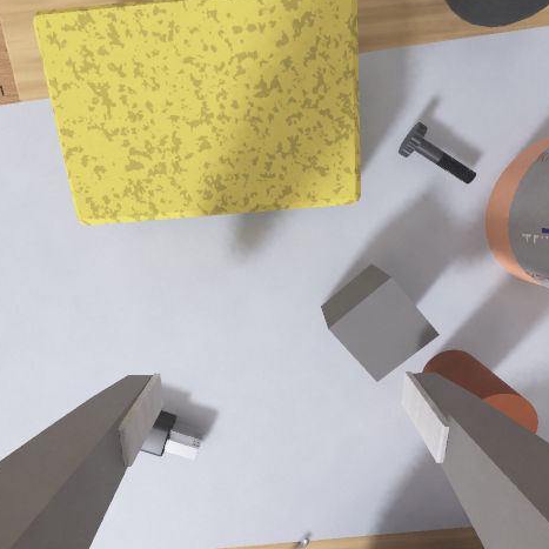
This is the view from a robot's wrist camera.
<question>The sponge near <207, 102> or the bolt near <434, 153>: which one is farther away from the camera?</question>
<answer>the bolt</answer>
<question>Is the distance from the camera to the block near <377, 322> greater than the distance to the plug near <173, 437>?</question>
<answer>no</answer>
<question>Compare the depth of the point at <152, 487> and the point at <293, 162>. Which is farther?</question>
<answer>the point at <152, 487></answer>
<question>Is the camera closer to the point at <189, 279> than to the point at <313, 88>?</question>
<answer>no</answer>
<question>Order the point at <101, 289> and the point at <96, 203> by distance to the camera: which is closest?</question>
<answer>the point at <96, 203></answer>
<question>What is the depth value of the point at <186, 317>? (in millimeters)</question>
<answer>around 151 millimetres</answer>
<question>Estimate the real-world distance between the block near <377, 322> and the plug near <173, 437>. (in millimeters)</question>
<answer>around 106 millimetres</answer>
